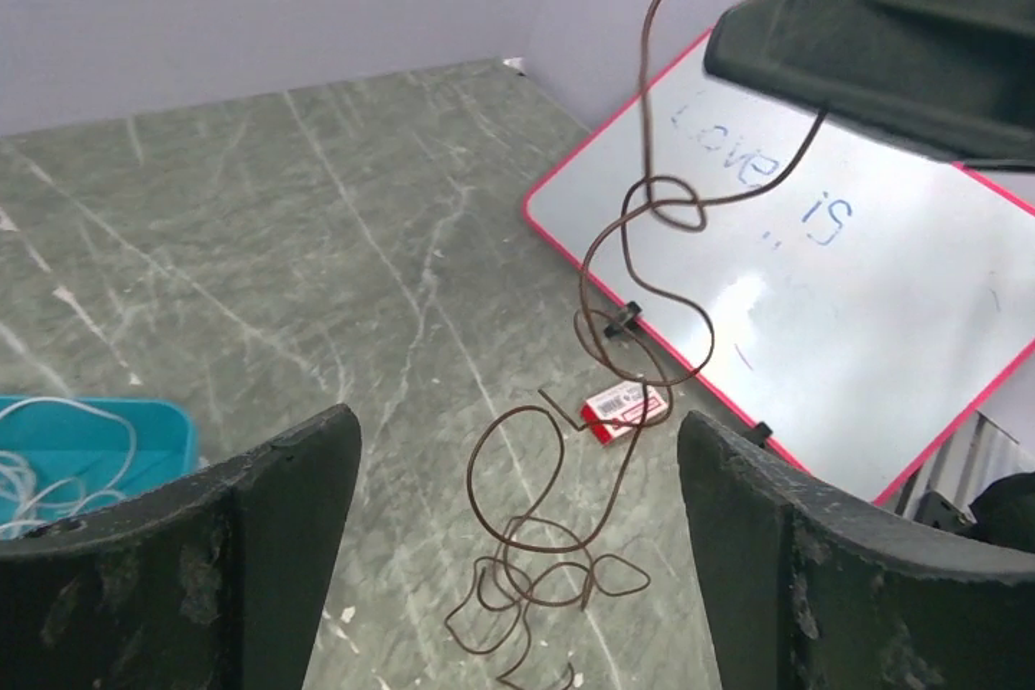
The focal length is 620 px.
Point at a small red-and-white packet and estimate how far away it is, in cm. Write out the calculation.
Location: (617, 406)
Endpoints: (612, 386), (633, 428)
Span in the image = sqrt((633 - 612)^2 + (428 - 386)^2) = 47 px
True span ≈ 3.7 cm
Distance = focal length * true span / span in the image = 620 * 3.7 / 47 = 48.8 cm
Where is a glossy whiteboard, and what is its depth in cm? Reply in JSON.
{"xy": [884, 281], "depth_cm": 52.1}
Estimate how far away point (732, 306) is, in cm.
54.4
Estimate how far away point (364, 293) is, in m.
0.498
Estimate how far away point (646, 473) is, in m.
0.487
